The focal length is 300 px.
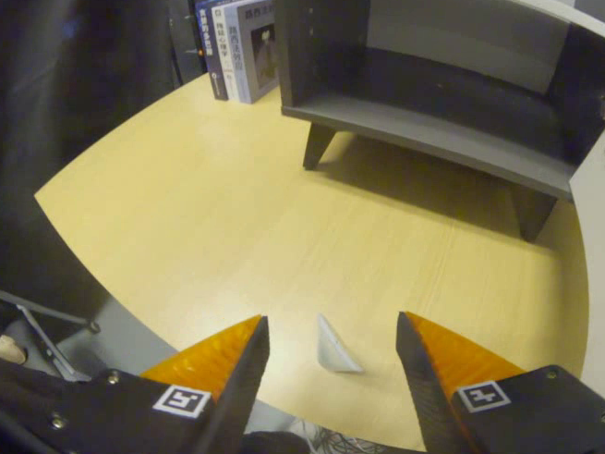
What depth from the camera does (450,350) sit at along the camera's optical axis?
100 mm

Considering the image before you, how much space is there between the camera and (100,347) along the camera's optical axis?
93.8 centimetres

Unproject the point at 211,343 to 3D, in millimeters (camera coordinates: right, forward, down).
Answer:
(-40, 117, 57)

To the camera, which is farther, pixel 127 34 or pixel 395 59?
pixel 127 34

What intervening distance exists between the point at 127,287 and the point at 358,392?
0.990ft

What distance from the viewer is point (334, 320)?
29.3 centimetres

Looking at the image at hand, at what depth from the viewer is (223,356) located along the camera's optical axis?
10.7 centimetres

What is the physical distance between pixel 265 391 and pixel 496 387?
24.7 cm

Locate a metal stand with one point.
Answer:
(46, 313)

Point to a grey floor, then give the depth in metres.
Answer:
(125, 337), 0.969 metres

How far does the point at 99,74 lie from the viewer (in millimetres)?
626

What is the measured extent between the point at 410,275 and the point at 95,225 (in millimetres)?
467

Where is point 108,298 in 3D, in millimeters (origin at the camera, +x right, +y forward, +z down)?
(-833, 1069, 360)

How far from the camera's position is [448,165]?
40.9cm

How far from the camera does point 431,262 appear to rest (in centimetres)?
31.7

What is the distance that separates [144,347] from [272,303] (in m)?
0.954

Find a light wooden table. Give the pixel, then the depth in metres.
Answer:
[254,212], 0.392 metres

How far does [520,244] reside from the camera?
0.311 metres

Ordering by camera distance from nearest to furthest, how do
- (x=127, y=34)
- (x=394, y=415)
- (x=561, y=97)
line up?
(x=394, y=415) < (x=561, y=97) < (x=127, y=34)

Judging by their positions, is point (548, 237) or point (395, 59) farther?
point (395, 59)
